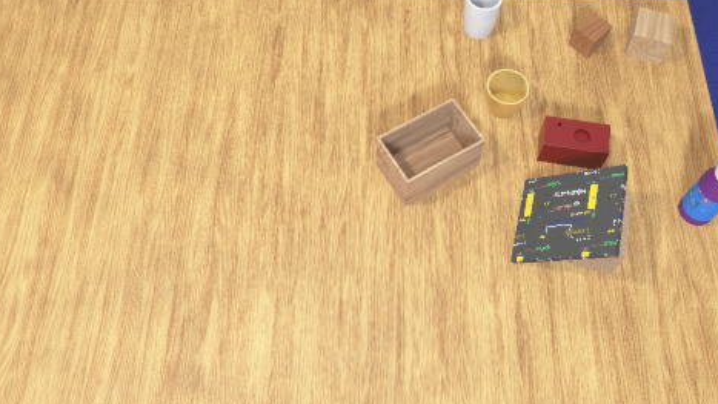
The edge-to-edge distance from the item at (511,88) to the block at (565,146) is 3 centimetres.
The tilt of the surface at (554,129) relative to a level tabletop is 1 degree.
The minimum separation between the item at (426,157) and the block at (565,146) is 8 centimetres.
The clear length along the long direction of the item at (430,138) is 10 centimetres.
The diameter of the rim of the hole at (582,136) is 2 centimetres.
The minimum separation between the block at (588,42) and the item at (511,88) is 12 centimetres.
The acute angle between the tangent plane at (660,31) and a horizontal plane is 1 degree.
